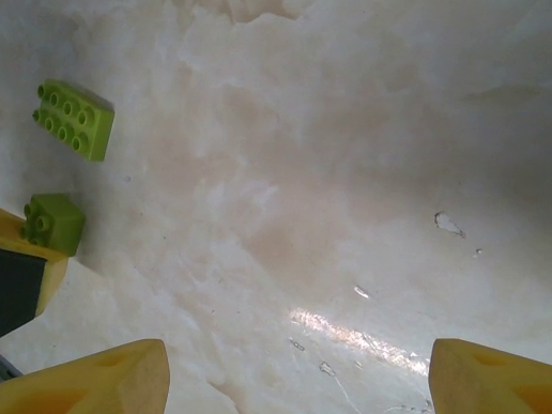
[request] Pick the farther one: the spot at column 201, row 65 or the spot at column 330, row 141.
[reply] spot at column 201, row 65
[request] What's the depth of the spot at column 13, row 224 in this frame, in centimeters?
[reply] 27.5
[request] Camera distance of the spot at column 32, row 69, in centimeters?
[reply] 30.1
